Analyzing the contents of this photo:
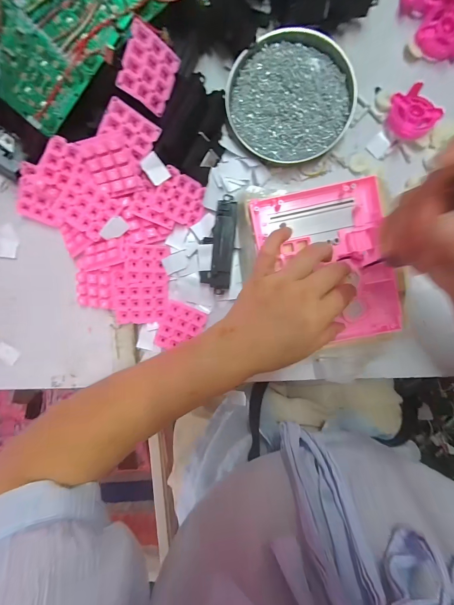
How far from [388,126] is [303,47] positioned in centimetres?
12.9

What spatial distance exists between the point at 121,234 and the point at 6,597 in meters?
0.291

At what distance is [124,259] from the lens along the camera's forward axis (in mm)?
313

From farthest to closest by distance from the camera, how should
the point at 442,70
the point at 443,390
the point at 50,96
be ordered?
1. the point at 443,390
2. the point at 442,70
3. the point at 50,96

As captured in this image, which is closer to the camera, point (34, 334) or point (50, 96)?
point (50, 96)

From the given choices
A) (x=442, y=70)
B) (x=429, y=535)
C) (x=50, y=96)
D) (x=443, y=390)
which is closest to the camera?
(x=429, y=535)

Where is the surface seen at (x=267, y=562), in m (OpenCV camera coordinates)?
(0.027, 0.172, 0.184)

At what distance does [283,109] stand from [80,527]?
0.426 m

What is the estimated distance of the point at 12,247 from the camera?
0.346 metres

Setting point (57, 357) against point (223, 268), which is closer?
point (223, 268)

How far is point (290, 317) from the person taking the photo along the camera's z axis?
0.239 m

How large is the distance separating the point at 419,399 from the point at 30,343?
674 mm

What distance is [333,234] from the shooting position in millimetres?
304

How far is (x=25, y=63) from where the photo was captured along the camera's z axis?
0.262m

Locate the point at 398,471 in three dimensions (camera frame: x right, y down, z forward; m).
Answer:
(0.157, 0.155, 0.255)

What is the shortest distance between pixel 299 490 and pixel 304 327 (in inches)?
5.24

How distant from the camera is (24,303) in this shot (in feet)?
1.161

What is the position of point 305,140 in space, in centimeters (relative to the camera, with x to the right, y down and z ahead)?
(8.8, -18.2, 31.3)

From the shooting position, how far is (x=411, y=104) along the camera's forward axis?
299 mm

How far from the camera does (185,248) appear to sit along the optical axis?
1.106ft

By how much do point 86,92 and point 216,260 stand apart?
211 millimetres

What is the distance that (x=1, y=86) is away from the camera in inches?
10.33

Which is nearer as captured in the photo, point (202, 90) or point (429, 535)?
point (429, 535)
